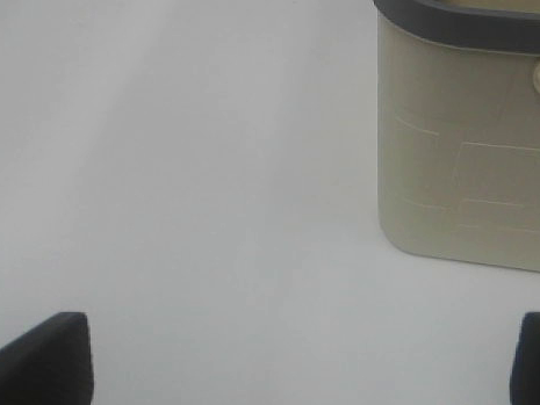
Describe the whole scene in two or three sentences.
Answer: A beige bin with a dark grey rim sits on a plain white surface, partly cut off by the right edge of the photo. The rest of the surface is empty. Two dark gripper fingers show at the bottom left and bottom right corners.
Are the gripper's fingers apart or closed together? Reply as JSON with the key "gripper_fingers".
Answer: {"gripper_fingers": "apart"}
Along the viewing direction, how far away is the beige bin located at [511, 176] (inches)?
Answer: 12.1
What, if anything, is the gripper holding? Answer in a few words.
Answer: Nothing
Taking the spot at [407, 252] as the closer one, how much farther is the spot at [62, 185] (inches)?
Answer: 2.7
